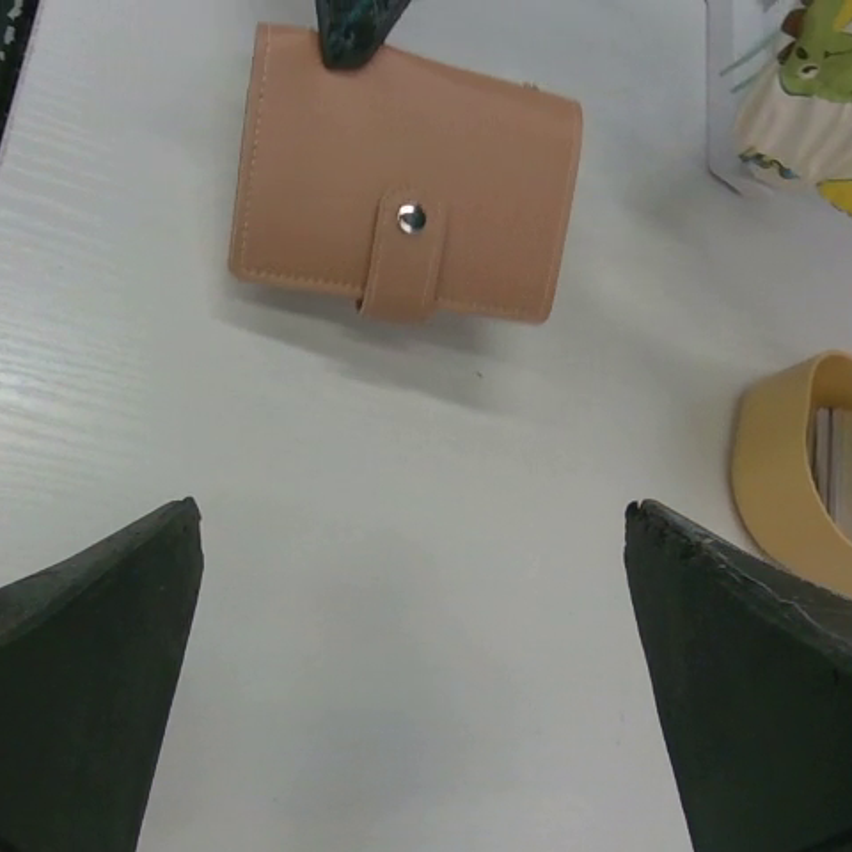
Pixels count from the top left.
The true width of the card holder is 103 millimetres.
